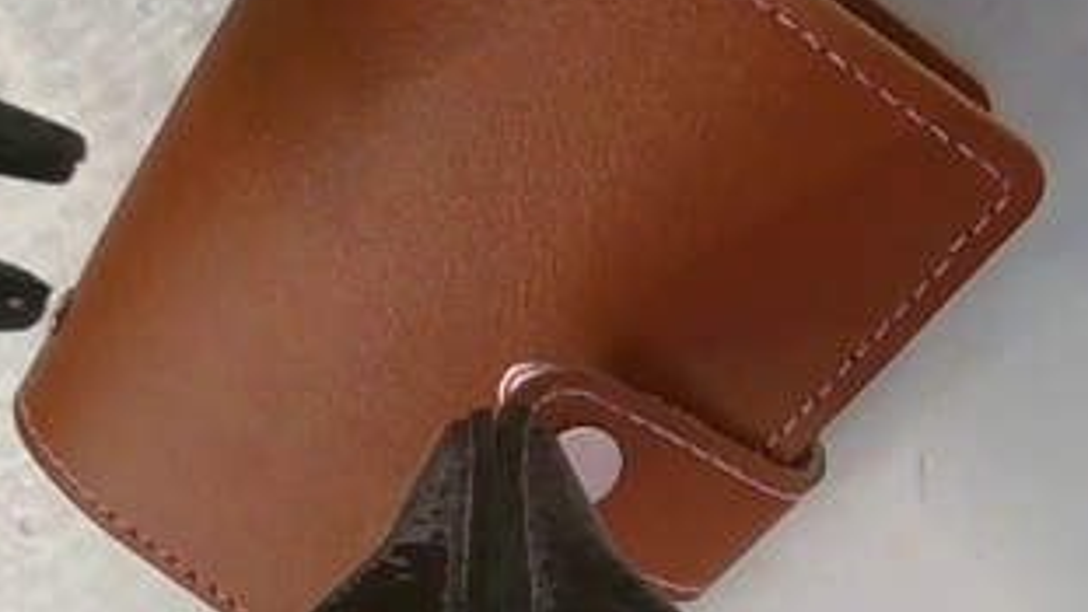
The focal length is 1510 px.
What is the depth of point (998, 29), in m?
0.158
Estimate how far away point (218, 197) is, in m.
0.165
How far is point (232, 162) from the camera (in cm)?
16.3
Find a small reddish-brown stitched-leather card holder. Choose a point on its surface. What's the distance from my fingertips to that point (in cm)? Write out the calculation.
Where the fingertips would meet: pixel (497, 451), depth ≈ 14.9 cm
Small reddish-brown stitched-leather card holder: pixel (568, 166), depth ≈ 15.0 cm
Forward = object depth − fingertip depth = 15.0 − 14.9 = 0.1 cm
Right of the fingertips ≈ 0.7 cm
Down from the fingertips ≈ -2.8 cm
Straight-line distance = √(forward² + right² + down²) = √(0.1² + 0.7² + (-2.8)²) = 2.9 cm
